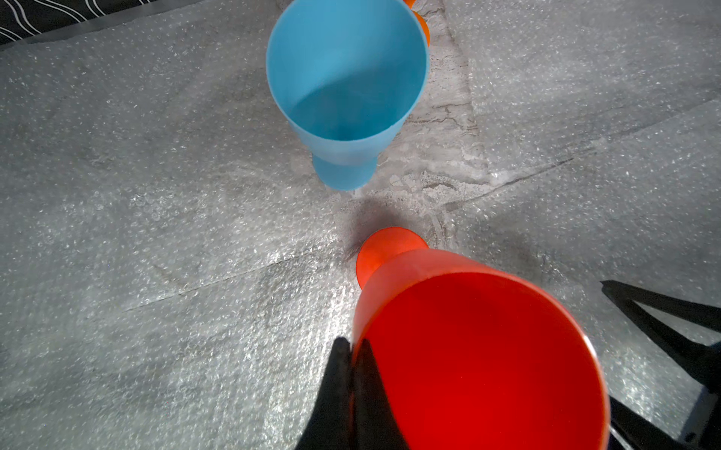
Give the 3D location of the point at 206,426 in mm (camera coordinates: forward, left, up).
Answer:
(269, 160, -211)

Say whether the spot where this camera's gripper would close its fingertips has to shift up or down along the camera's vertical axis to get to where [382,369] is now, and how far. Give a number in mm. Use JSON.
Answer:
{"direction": "down", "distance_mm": 23}

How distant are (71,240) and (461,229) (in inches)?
17.15

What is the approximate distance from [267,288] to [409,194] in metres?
0.19

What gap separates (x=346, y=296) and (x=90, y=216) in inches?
11.70

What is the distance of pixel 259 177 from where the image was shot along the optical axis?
0.943 ft

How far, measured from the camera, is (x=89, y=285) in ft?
0.91

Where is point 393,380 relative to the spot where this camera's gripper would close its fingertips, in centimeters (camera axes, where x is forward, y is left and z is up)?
(3.3, -1.9, -2.8)

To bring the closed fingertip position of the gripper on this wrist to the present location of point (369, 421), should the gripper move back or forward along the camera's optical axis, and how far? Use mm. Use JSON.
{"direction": "back", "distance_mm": 35}

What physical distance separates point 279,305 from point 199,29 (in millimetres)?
317

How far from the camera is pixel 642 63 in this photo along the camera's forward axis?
30.7 centimetres

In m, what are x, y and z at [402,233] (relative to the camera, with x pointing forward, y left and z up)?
(0.277, -0.051, -0.018)

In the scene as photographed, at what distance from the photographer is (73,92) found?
29.0cm

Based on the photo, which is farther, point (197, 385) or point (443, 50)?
point (443, 50)

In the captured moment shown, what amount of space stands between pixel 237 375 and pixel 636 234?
0.48 metres

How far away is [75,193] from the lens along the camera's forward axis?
282mm

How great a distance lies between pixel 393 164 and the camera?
0.29 metres

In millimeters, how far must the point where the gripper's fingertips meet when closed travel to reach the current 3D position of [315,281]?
192

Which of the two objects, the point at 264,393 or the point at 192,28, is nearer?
the point at 264,393

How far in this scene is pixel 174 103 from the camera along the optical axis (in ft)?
0.95

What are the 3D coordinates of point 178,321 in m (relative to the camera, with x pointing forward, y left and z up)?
(0.275, 0.194, -0.109)

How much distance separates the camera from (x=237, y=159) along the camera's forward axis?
28.8 centimetres

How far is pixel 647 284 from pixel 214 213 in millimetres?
496

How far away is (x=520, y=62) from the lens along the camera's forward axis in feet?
1.00
